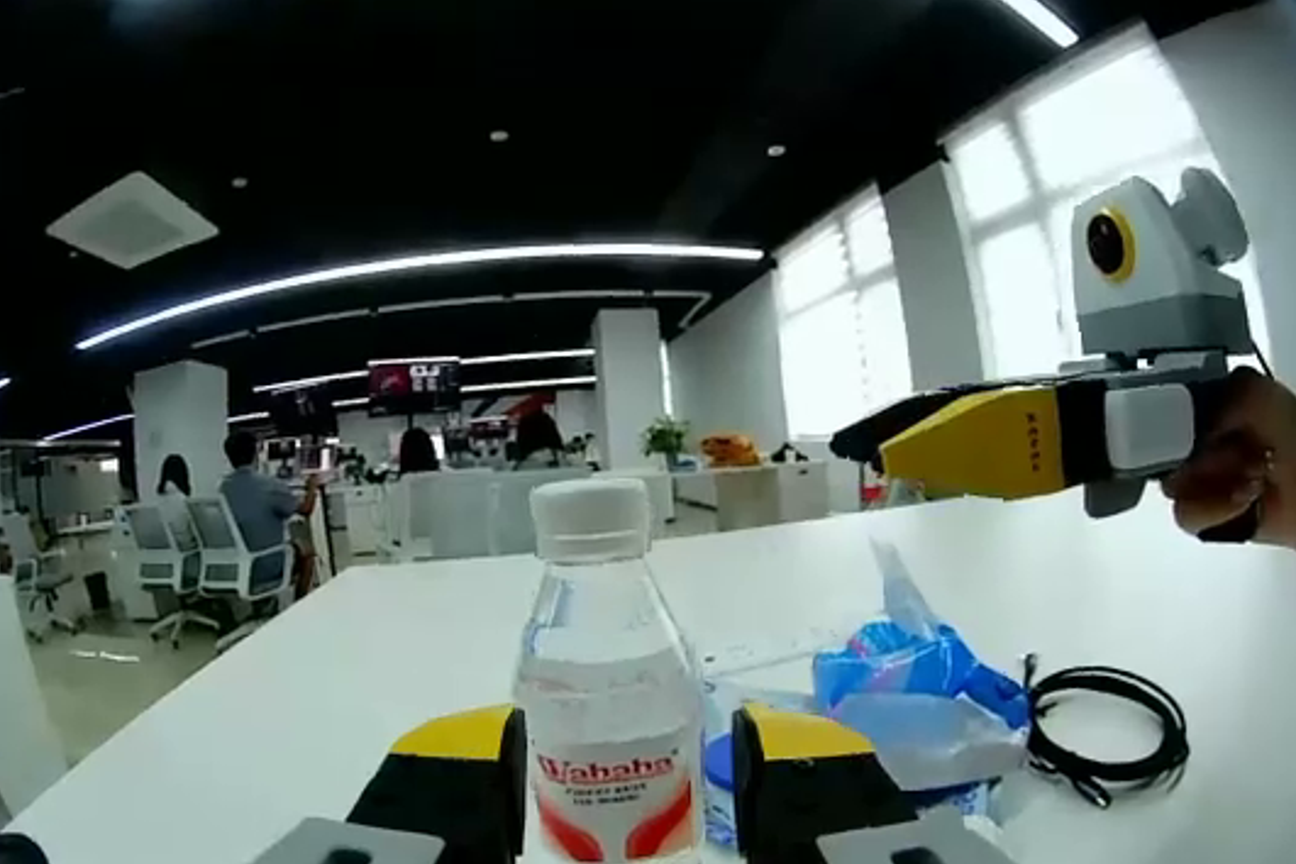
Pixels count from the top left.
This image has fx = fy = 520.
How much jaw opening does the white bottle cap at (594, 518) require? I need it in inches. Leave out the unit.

0.8

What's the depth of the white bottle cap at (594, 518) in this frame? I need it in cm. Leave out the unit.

13.5

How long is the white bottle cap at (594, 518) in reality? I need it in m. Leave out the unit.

0.031

